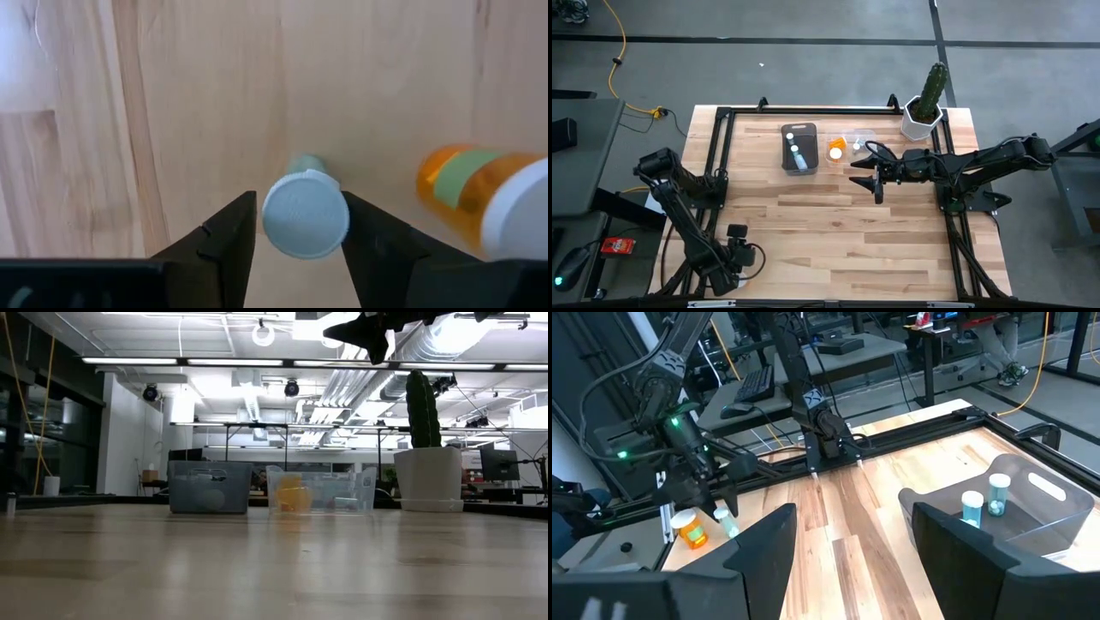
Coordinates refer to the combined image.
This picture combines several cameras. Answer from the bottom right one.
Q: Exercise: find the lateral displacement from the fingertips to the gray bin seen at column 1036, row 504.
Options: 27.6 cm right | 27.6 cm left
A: 27.6 cm right
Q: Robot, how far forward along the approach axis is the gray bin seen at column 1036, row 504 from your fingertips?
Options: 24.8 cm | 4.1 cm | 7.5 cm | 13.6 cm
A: 24.8 cm
